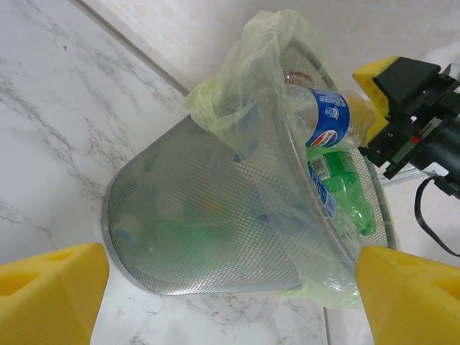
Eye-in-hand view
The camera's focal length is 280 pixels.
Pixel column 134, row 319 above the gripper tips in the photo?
No.
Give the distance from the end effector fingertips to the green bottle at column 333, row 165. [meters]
0.270 m.
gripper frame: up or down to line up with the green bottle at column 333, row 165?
Down.
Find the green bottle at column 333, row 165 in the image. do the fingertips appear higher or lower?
Lower.
